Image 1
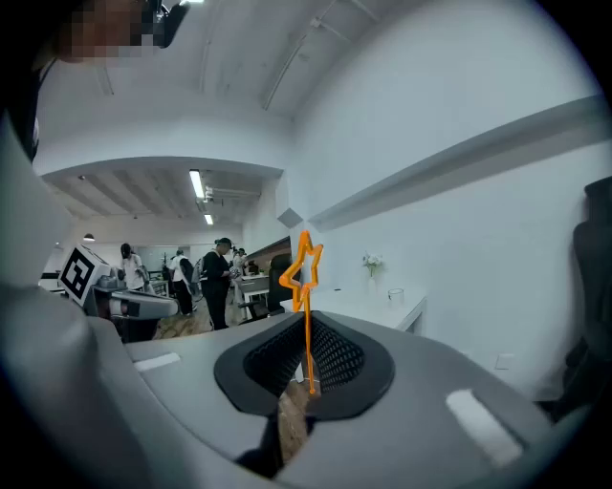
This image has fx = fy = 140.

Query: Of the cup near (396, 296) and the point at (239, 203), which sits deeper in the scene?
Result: The point at (239, 203)
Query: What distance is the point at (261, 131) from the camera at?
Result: Approximately 5.0 feet
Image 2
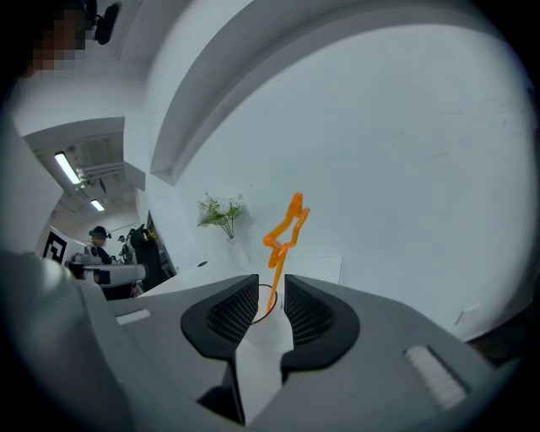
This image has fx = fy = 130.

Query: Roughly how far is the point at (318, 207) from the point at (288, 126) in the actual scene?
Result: Approximately 0.8 feet
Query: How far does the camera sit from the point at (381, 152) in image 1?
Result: Approximately 2.4 feet
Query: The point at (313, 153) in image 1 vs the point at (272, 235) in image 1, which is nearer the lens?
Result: The point at (313, 153) in image 1
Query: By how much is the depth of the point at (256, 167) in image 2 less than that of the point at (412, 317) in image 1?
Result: 0.5 feet
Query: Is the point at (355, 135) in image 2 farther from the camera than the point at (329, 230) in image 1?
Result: No
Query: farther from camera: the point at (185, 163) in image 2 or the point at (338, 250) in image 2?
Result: The point at (185, 163) in image 2
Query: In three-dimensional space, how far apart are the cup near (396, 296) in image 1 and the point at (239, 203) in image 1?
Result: Approximately 15.9 feet
